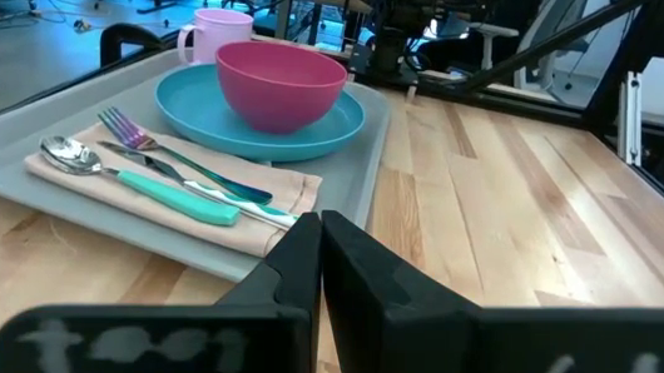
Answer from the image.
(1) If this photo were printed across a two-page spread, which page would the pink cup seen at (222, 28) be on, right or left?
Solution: left
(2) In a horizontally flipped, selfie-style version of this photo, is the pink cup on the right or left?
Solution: right
